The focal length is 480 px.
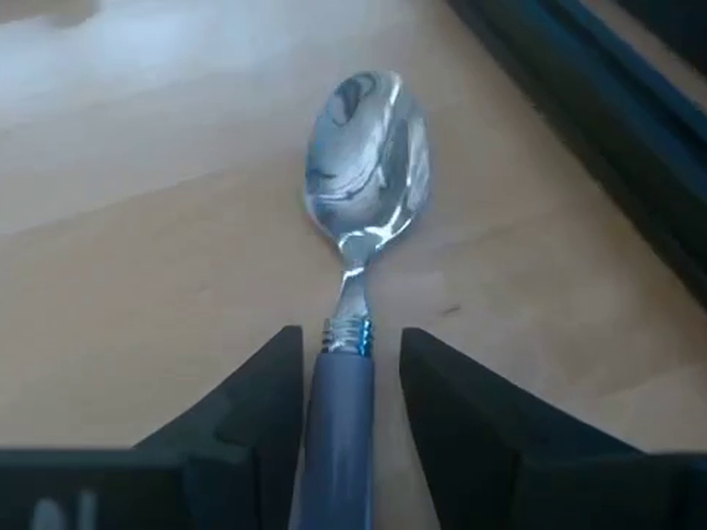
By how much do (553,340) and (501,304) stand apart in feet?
0.045

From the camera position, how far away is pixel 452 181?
137 mm

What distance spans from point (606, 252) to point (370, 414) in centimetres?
7.2

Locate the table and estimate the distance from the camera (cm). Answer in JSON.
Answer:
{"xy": [67, 221], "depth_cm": 13.4}

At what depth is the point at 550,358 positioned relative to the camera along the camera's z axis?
0.362 feet

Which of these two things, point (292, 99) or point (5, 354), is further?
point (292, 99)

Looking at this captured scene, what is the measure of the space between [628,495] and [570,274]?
0.086 meters

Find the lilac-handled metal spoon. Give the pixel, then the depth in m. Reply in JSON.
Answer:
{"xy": [354, 193], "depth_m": 0.118}

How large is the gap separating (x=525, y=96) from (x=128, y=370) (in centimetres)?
14.0

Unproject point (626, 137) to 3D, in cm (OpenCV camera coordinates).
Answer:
(7.0, -3.3, 12.7)

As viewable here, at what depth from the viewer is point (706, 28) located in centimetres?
14.7

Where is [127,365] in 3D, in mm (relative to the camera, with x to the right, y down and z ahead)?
(-54, 24, 111)

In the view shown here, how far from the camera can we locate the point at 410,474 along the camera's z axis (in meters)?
0.098

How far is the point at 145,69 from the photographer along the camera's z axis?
168mm

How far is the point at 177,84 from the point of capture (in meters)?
0.164

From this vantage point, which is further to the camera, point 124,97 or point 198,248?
point 124,97

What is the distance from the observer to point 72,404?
106 mm

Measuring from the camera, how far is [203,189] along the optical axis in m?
0.139

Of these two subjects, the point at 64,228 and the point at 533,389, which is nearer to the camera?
the point at 533,389
